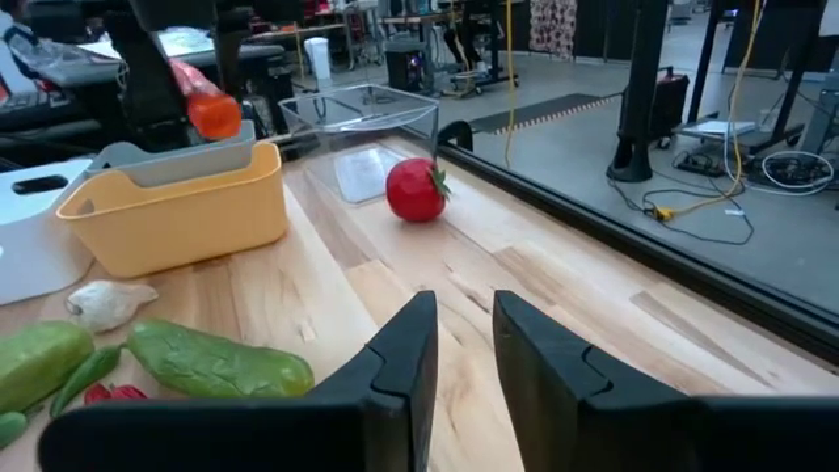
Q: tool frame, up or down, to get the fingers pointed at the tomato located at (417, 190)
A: down
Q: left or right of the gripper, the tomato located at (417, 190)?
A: left
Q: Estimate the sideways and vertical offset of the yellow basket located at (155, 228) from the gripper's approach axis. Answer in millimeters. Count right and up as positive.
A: [-271, -77]
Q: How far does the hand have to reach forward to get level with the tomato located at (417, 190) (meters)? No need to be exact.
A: 0.34
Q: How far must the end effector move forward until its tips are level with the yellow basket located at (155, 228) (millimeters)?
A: 284
